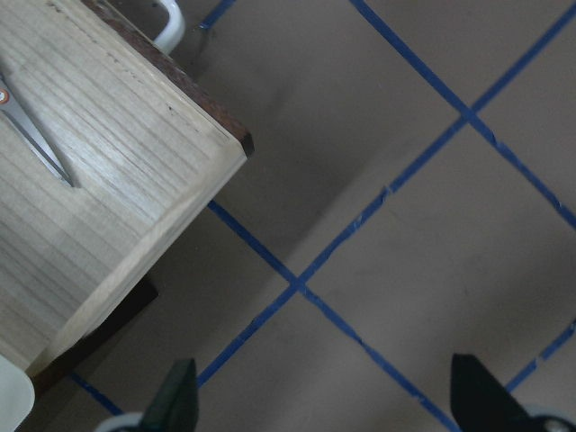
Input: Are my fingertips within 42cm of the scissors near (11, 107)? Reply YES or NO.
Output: YES
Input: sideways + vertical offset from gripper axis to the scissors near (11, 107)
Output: left 21.4cm, then up 12.0cm
